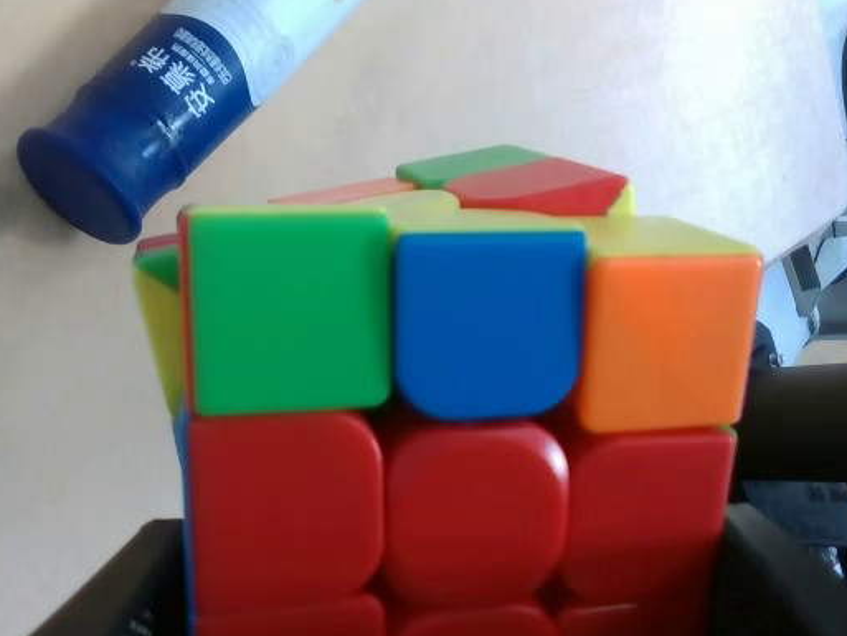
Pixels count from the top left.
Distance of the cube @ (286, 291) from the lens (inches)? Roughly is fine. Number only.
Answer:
3
